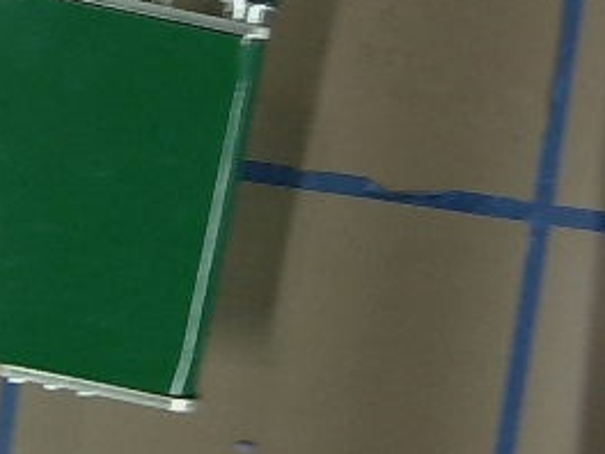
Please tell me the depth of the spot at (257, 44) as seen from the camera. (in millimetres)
421 mm
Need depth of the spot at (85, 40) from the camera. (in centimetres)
40.8 cm
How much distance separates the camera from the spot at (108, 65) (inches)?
16.2 in
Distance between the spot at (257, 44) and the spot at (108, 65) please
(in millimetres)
60 mm
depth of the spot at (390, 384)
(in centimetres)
51.9 cm
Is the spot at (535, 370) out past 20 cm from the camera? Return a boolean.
true
